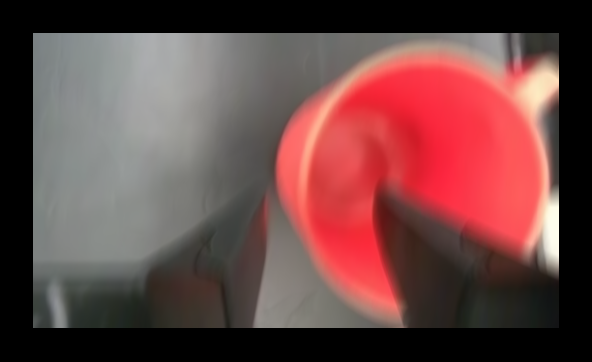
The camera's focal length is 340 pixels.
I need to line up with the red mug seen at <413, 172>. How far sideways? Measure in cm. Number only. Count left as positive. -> -5
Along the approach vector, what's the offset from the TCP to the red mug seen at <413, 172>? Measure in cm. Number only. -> 7
